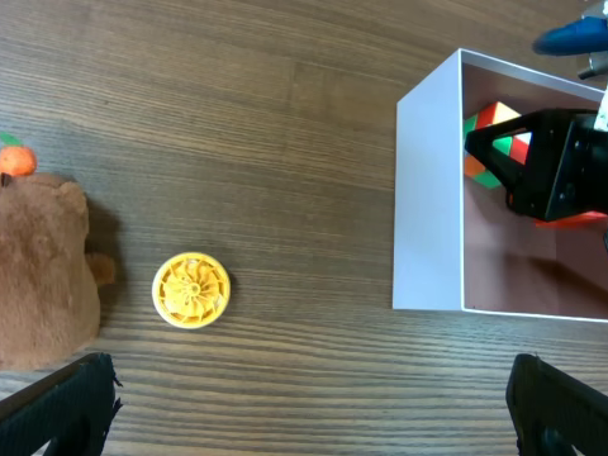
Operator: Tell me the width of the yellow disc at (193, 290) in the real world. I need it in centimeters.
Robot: 5.0 centimeters wide.
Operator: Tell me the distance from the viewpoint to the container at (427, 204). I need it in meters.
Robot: 0.318 meters, roughly.
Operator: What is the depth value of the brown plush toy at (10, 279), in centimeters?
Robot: The camera is 19.7 centimeters from the brown plush toy at (10, 279).
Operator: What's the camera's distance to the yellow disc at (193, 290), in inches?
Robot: It's roughly 10.8 inches from the lens.
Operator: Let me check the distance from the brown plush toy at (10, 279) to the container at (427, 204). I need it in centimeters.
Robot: approx 26.7 centimeters
